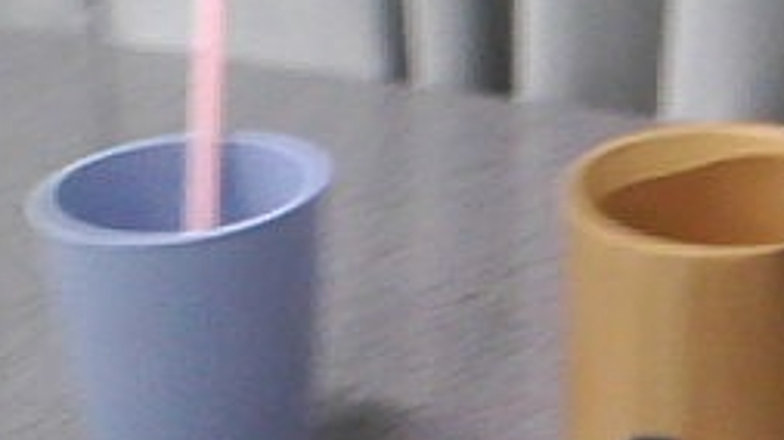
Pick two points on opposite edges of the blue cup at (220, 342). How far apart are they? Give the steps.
Real span ≈ 6.5 cm
Edges: (66, 342), (311, 342)
Apparent span = 311 − 66 = 245 px
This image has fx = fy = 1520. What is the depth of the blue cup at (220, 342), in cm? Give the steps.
Depth = focal length × real span / apparent span = 1520 × 6.5 / 245 = 40.3 cm
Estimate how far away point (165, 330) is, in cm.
40.4
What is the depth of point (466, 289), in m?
0.602
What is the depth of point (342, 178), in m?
0.713
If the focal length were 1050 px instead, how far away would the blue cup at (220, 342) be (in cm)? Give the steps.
Depth = focal length × real span / apparent span = 1050 × 6.5 / 245 = 27.9 cm
